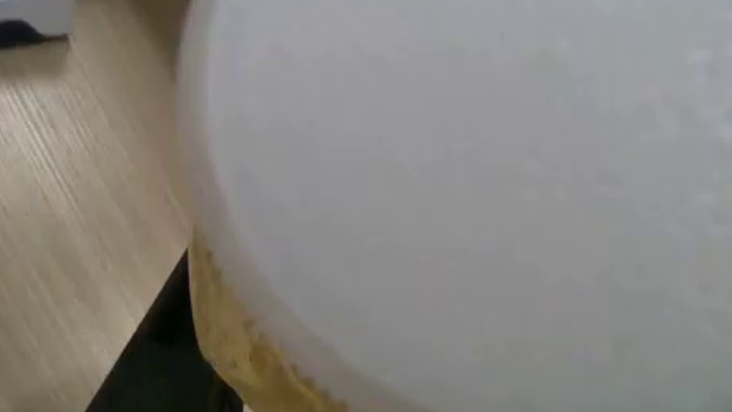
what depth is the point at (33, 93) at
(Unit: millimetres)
I'd estimate 401 mm.
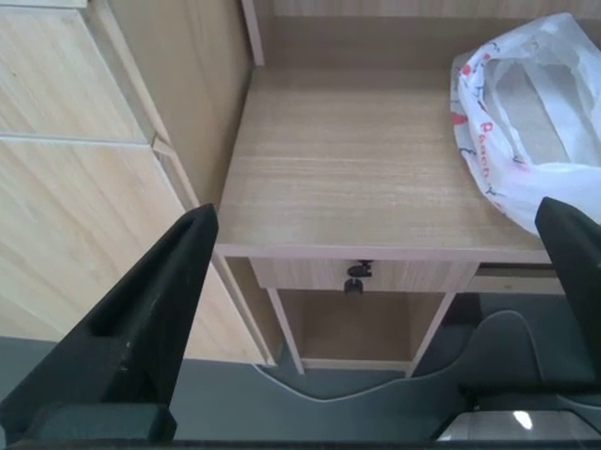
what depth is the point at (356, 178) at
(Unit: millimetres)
I'd estimate 511 mm.
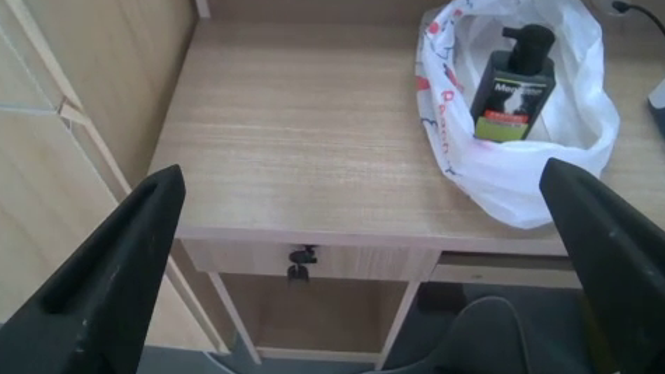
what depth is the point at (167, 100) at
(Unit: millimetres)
I'd estimate 568 mm.
